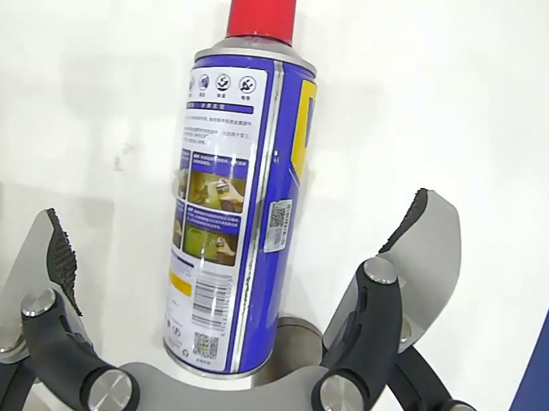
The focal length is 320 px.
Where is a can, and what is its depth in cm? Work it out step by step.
Location: (229, 171)
Edge pixels: (179, 168), (299, 186)
Size in the image = sqrt((299 - 179)^2 + (186 - 168)^2) = 121 px
Physical size ≈ 5.7 cm
Depth = focal length * physical size / size in the image = 320 * 5.7 / 121 = 15.1 cm
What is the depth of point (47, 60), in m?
0.21
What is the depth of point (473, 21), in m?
0.17
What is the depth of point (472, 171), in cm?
18.6
